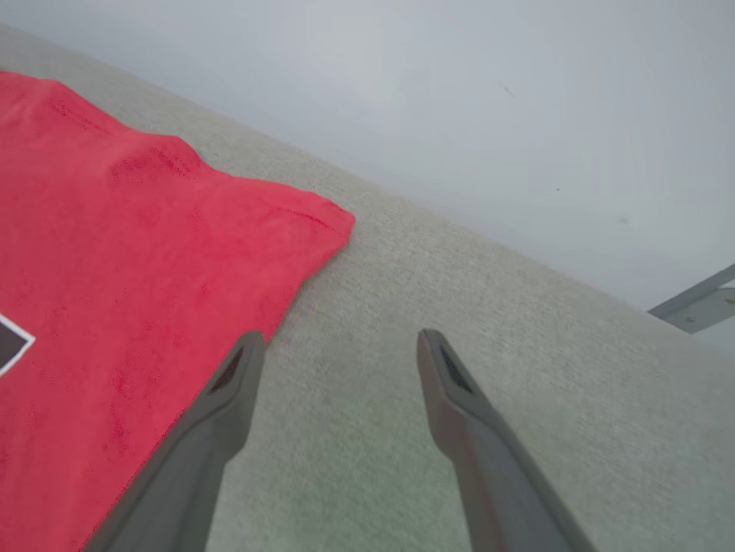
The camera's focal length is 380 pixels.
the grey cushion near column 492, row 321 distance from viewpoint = 24.0 cm
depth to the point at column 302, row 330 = 20.5 cm
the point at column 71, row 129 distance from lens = 25.1 cm
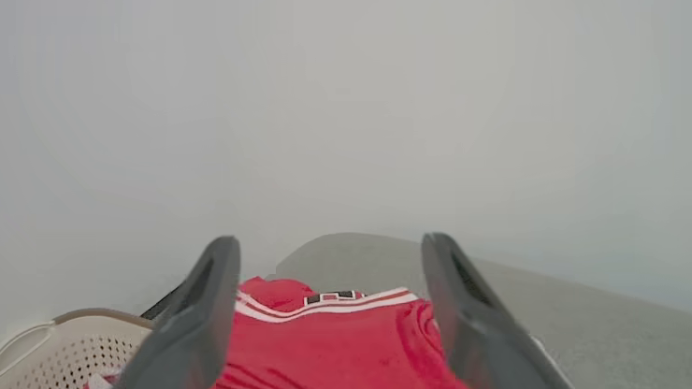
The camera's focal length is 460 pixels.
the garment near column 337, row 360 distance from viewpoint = 30.8 cm
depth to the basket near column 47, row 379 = 64.2 cm
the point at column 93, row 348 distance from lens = 70.5 cm
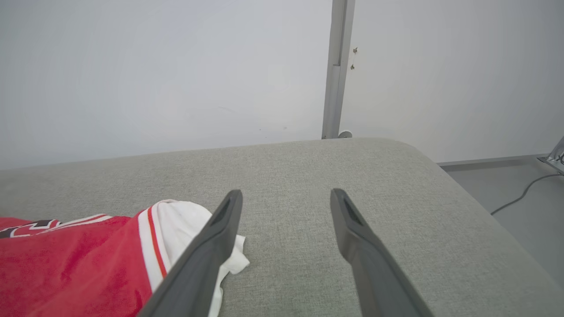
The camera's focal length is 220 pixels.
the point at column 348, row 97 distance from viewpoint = 56.5 cm
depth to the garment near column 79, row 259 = 18.1 cm
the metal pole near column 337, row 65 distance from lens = 51.7 cm
